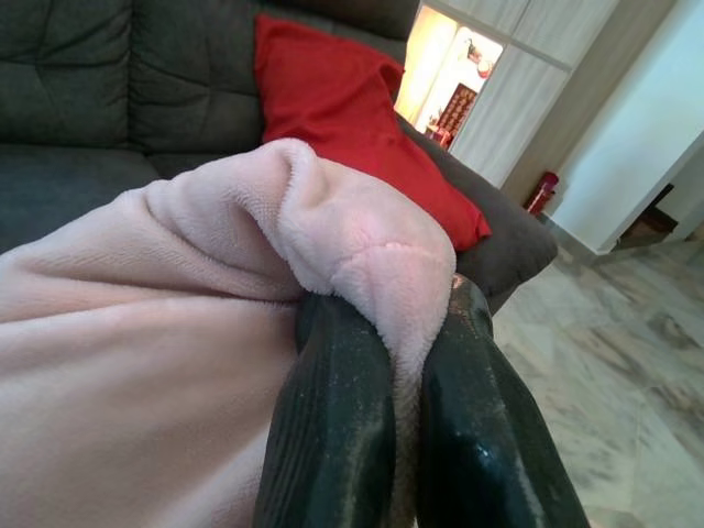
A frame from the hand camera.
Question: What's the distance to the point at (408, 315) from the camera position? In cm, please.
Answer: I'd estimate 6.5 centimeters.

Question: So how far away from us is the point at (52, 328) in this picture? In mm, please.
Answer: 93 millimeters or so.

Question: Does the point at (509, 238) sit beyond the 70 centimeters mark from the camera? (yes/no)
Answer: yes

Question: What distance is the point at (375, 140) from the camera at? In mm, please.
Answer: Around 916 millimeters.

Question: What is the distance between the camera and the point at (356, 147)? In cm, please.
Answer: About 86.4 centimeters from the camera.

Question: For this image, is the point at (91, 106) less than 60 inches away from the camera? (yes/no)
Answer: yes

